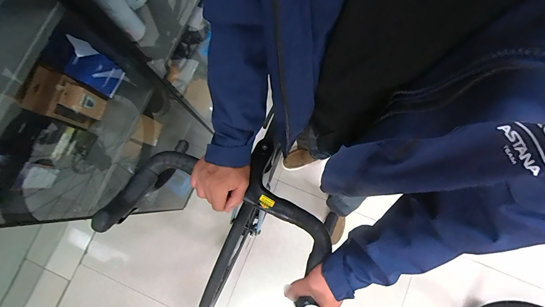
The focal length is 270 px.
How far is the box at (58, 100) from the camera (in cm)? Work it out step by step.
Edges: (26, 84), (104, 113)
Real span ≈ 20.4 cm
Span in pixels = sqrt((104 - 26)^2 + (113 - 84)^2) = 83 px
Depth = focal length * real span / span in pixels = 270 * 20.4 / 83 = 66.4 cm
